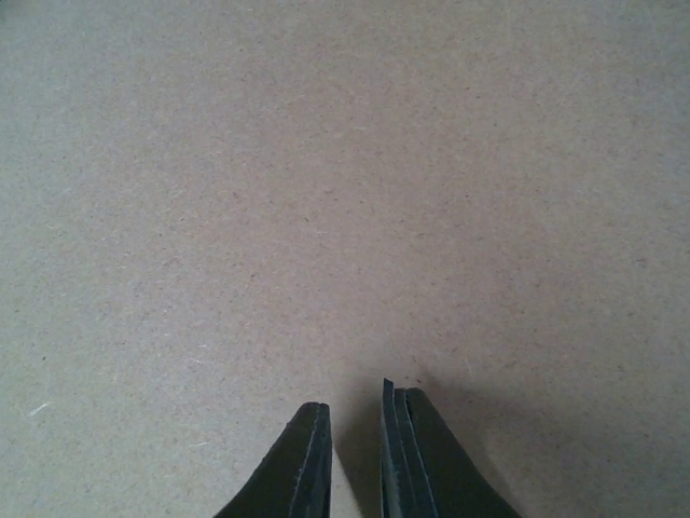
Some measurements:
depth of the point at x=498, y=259 10 cm
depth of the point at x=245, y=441 11 cm
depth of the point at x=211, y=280 12 cm
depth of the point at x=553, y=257 10 cm
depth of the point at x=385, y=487 10 cm
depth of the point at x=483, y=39 11 cm
